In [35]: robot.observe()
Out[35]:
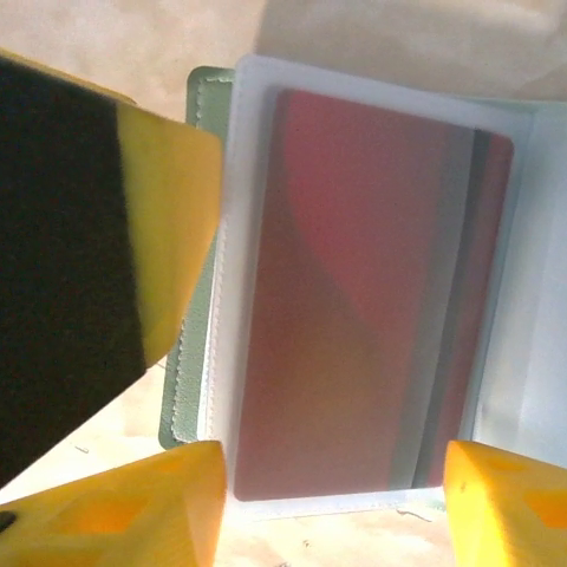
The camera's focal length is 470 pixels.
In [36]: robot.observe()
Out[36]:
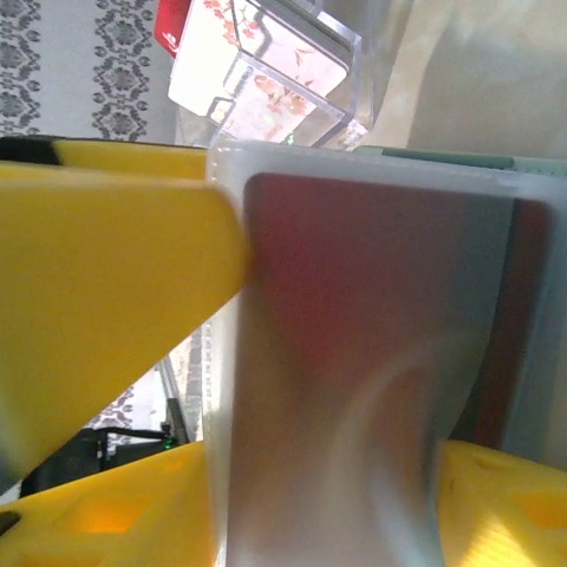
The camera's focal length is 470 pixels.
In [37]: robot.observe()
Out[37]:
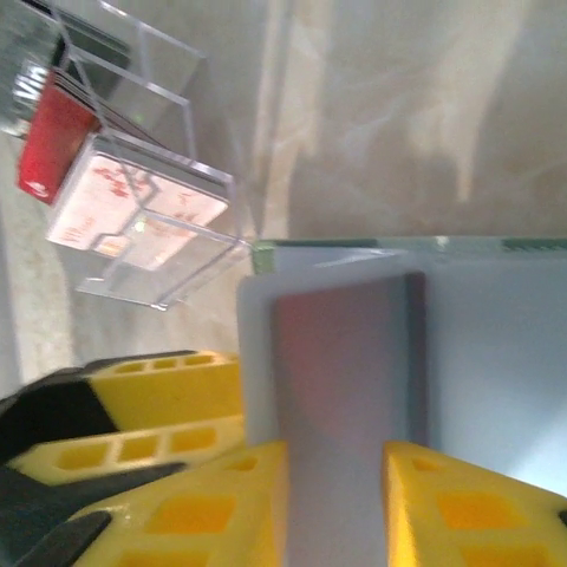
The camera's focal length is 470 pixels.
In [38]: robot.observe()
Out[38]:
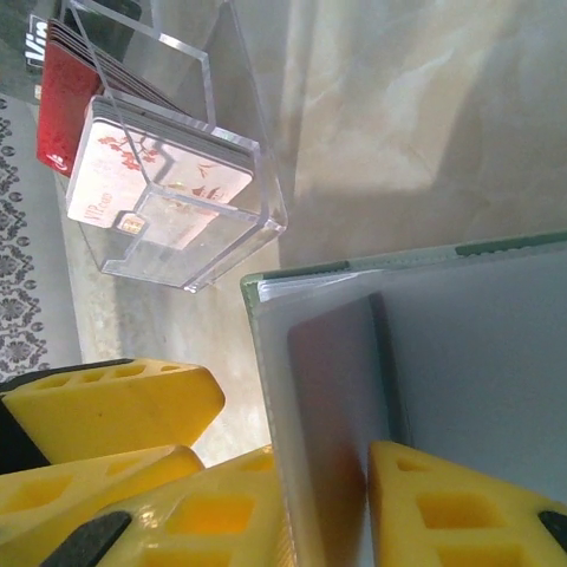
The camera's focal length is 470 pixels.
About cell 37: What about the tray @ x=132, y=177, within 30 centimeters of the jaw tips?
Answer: Yes.
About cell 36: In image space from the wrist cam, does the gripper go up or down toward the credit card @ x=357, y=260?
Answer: Up.
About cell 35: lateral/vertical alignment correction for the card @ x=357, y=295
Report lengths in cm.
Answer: Right: 0.4 centimeters / up: 3.1 centimeters.
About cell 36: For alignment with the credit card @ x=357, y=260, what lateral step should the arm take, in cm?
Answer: Right: 0.3 centimeters.
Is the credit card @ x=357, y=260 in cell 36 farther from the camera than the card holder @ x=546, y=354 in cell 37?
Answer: No.
